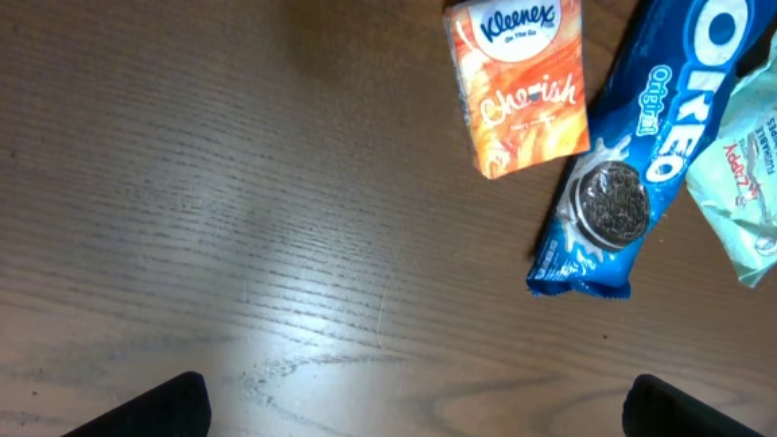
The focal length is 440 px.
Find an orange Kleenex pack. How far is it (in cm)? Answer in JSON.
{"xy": [515, 88], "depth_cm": 18.4}
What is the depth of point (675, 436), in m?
0.077
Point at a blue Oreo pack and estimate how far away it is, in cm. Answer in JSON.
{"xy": [641, 149], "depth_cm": 20.9}
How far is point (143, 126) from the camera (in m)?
0.190
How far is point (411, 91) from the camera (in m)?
0.205
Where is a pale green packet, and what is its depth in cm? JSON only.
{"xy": [769, 149], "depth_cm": 21.8}
